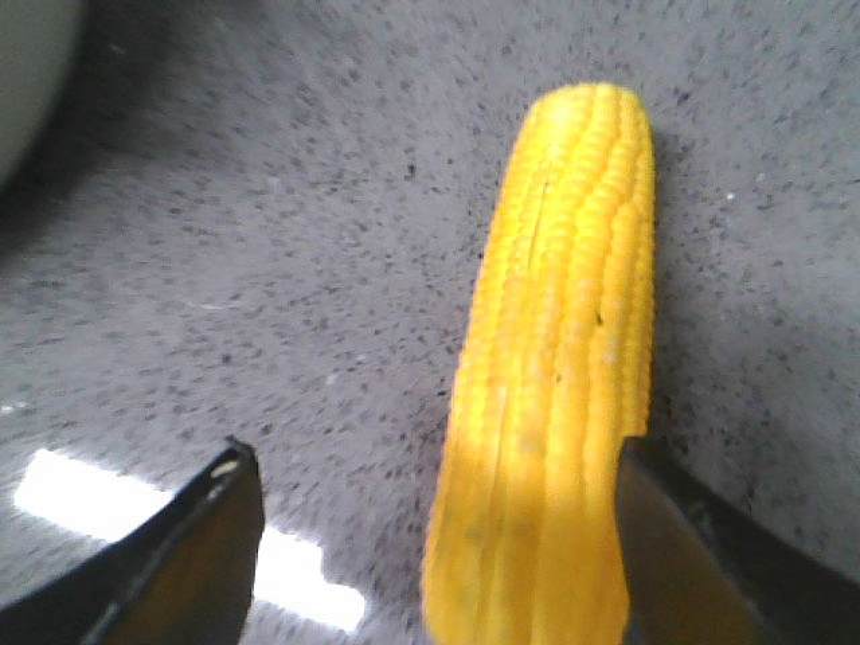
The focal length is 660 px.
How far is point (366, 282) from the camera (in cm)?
21.9
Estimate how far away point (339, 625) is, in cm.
19.2
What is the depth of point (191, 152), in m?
0.237
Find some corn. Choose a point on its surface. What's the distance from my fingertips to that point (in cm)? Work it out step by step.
Where the fingertips would meet: at (439, 487), depth: about 11.7 cm
Corn: at (554, 372), depth: about 16.1 cm
Forward = object depth - fingertip depth = 16.1 - 11.7 = 4.4 cm
Right of the fingertips: about 2.8 cm
Down from the fingertips: about -1.6 cm
Total distance = sqrt(forward^2 + right^2 + down^2) = sqrt(4.4^2 + 2.8^2 + (-1.6)^2) = 5.5 cm
